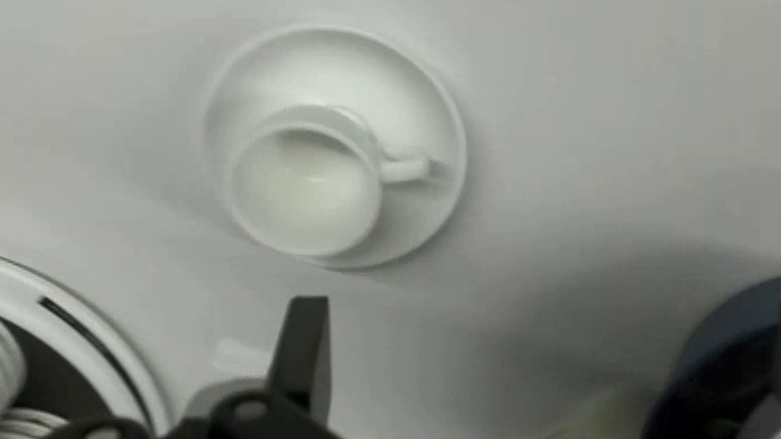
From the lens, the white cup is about 37.3 centimeters away.
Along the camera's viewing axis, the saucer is 37.2 centimeters out.
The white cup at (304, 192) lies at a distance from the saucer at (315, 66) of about 5.7 centimeters.
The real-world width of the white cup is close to 7.0 centimeters.
